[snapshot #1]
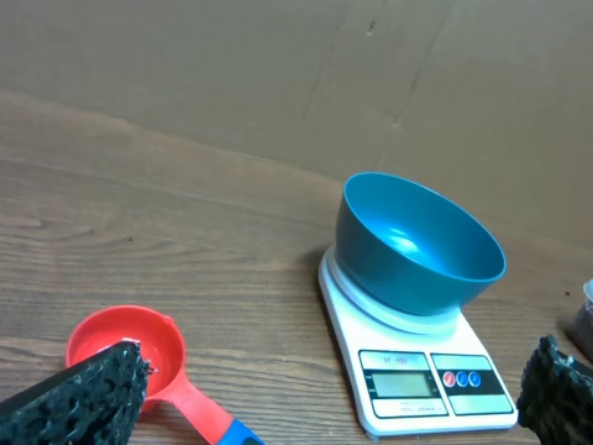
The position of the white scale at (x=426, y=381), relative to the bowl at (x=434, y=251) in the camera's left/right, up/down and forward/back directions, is 3.5 cm left, 9.8 cm down and 12.6 cm back.
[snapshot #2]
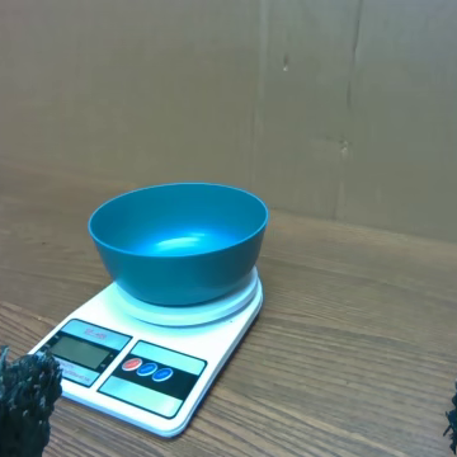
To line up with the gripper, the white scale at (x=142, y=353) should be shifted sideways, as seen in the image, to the right.
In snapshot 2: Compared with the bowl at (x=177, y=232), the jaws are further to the right in the image.
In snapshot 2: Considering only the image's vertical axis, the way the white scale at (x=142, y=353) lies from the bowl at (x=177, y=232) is down.
